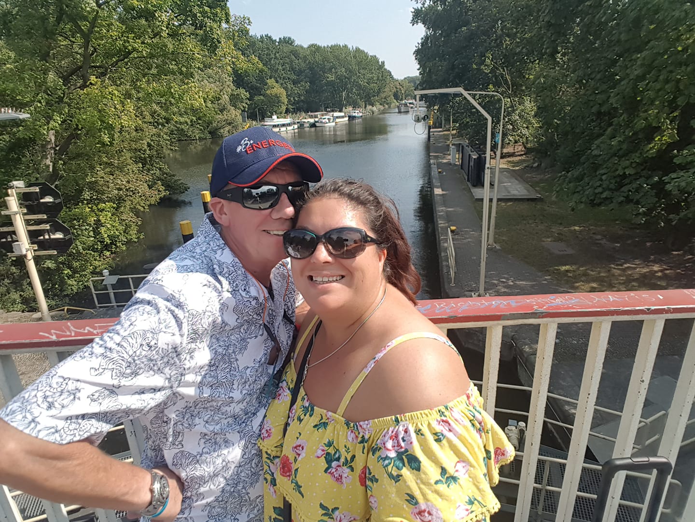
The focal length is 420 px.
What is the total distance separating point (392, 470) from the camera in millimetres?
964

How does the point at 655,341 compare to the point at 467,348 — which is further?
the point at 467,348

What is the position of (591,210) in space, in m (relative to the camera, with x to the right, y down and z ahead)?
(7.40, -1.51, 12.80)

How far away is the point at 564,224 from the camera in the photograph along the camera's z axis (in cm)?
1238

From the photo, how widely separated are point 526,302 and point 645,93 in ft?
23.5

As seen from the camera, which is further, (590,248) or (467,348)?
(590,248)

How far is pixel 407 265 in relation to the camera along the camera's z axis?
142cm

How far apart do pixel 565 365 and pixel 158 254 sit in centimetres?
1474

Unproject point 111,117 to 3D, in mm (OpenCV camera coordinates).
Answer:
(-6298, -3836, 11289)

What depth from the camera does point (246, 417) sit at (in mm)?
1318

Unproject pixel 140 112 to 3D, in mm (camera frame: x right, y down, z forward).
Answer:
(-7490, -5375, 15305)

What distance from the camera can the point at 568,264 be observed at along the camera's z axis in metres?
9.80

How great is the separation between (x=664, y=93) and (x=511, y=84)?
13395mm

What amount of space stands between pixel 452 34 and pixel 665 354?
17485 millimetres

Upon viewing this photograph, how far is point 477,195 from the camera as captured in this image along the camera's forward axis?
1702 cm

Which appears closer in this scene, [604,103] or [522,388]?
[522,388]

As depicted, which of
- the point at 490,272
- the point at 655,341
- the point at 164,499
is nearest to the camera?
the point at 164,499

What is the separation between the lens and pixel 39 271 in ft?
41.2

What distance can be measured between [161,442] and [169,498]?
0.52 feet

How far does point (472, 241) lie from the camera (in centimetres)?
1244

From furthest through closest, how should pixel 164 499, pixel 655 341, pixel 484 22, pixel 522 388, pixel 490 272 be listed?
pixel 484 22 > pixel 490 272 > pixel 522 388 > pixel 655 341 > pixel 164 499

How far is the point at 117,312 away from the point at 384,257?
1025cm

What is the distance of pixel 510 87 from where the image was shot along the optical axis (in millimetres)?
18484
